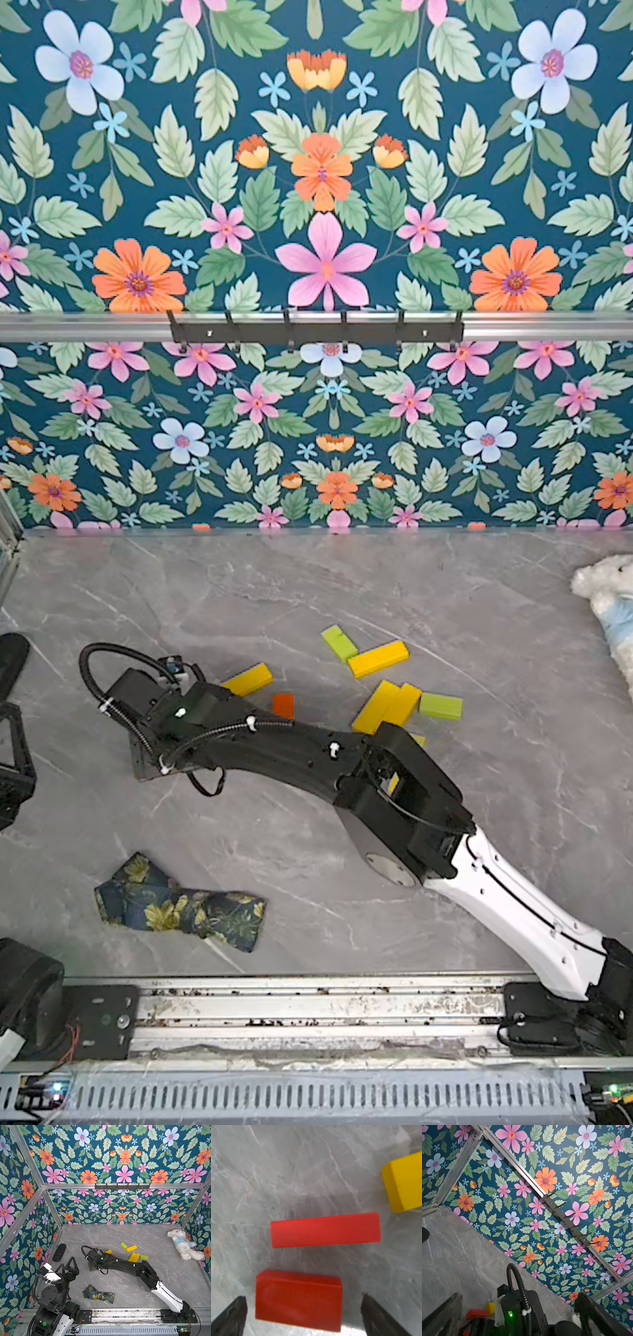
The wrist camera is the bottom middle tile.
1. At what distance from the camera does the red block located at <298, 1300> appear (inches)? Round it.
Around 4 inches
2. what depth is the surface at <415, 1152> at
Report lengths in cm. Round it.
Around 11 centimetres
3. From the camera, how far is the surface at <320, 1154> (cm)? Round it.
Around 11 centimetres
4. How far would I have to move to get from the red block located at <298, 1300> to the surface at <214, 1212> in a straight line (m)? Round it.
Around 0.10 metres
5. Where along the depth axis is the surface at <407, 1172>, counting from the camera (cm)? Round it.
Around 9 centimetres
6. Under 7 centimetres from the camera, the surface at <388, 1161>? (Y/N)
N
